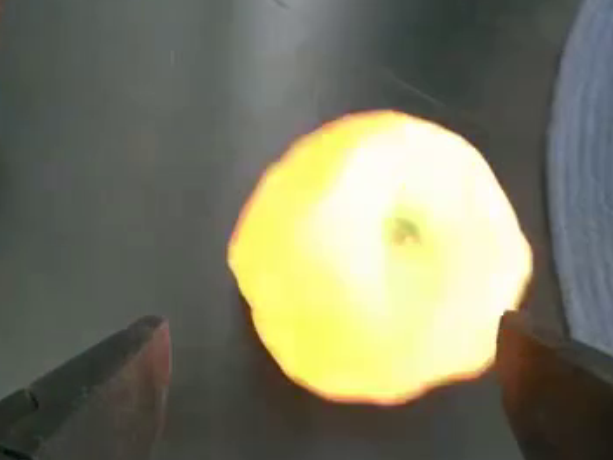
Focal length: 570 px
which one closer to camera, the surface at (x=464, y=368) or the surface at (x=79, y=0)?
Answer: The surface at (x=464, y=368)
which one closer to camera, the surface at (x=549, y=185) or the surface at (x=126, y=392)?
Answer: The surface at (x=126, y=392)
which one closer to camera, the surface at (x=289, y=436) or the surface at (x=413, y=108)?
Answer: The surface at (x=289, y=436)
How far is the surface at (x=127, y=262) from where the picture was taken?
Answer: 16.6 centimetres
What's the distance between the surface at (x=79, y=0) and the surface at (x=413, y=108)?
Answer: 11.7 centimetres
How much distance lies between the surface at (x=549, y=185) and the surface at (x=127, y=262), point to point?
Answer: 13.6 centimetres
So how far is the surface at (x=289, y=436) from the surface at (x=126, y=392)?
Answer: 8.6 centimetres
